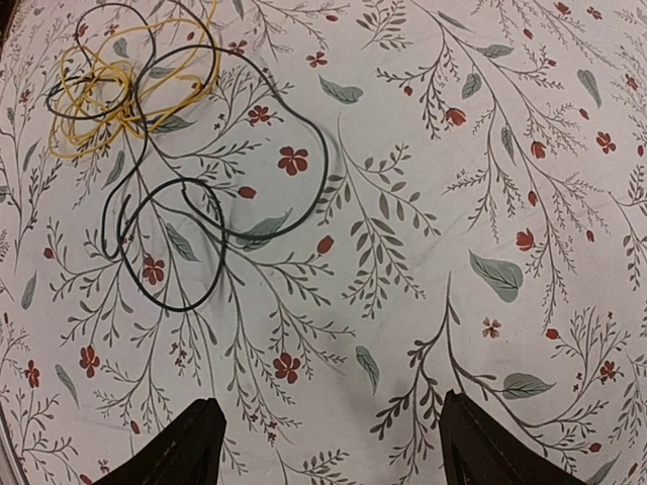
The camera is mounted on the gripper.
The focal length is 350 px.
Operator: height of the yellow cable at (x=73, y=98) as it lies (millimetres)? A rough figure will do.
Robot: 18
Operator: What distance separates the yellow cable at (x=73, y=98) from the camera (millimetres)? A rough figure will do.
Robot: 201
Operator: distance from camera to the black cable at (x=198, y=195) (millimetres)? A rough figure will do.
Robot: 177
